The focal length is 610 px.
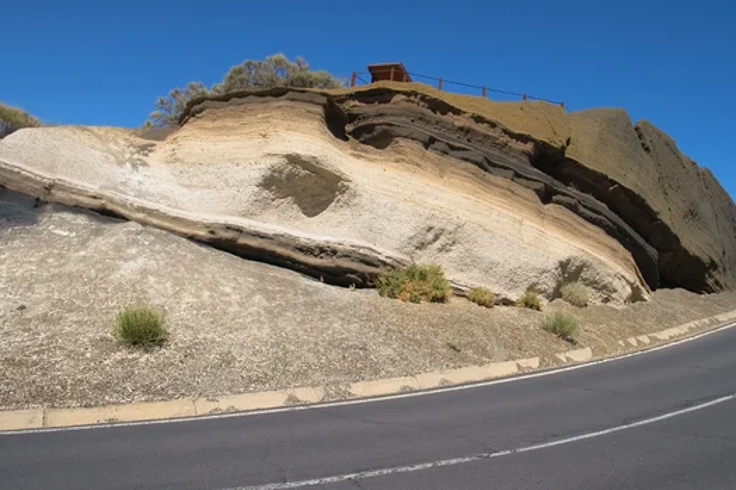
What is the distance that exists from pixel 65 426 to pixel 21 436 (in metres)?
0.69

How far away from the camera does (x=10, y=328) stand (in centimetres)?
1087

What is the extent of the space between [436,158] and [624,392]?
32.3 ft

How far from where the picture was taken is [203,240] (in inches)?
611

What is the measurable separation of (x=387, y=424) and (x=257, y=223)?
8968mm

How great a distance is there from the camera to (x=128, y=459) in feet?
21.9

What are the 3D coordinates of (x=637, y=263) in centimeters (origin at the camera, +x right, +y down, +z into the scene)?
(996, 70, 2278)

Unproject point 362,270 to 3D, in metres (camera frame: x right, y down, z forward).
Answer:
(-0.15, 0.69, 16.31)

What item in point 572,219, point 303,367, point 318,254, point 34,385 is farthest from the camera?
point 572,219

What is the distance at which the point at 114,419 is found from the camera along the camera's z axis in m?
8.91

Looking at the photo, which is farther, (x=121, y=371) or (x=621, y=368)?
(x=621, y=368)

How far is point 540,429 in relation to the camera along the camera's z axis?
8010 mm

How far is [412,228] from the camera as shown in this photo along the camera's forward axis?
17.1 m

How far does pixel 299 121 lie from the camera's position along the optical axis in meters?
17.8

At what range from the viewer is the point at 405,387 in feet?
38.0

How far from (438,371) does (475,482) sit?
21.8ft

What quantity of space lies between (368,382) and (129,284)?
5.53 meters

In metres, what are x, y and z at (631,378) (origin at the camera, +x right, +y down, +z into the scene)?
(5.12, 2.60, 11.95)

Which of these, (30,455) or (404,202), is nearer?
(30,455)

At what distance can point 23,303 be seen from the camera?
461 inches

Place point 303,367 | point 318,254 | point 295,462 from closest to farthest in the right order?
point 295,462 → point 303,367 → point 318,254

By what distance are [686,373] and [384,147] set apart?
34.2 ft

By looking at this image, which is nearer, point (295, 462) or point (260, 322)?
point (295, 462)
